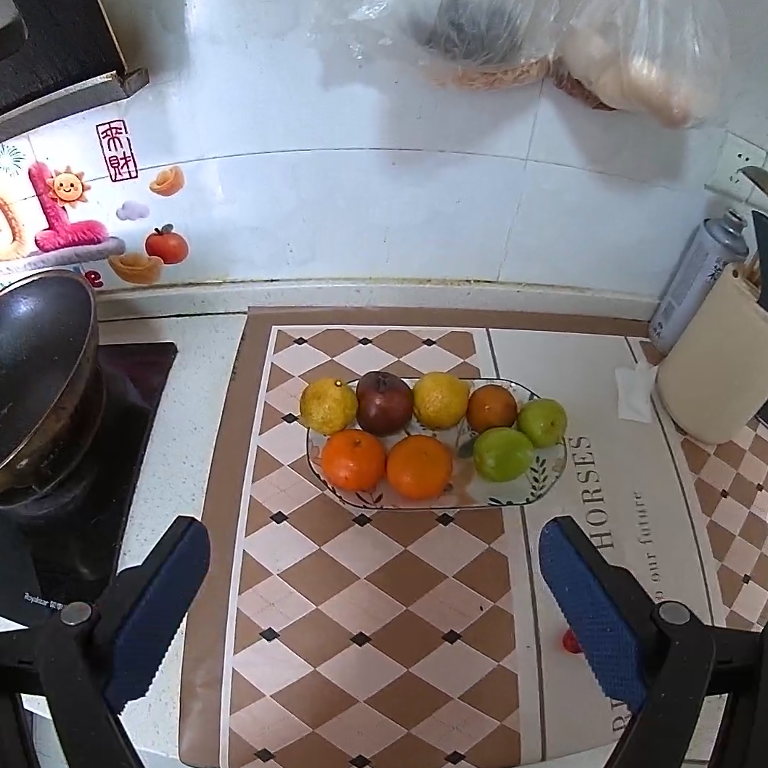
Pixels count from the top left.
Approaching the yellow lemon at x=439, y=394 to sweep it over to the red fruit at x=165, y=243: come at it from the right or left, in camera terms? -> right
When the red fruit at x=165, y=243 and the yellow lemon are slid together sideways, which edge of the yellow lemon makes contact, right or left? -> left
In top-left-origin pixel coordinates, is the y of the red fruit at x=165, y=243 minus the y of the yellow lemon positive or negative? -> negative
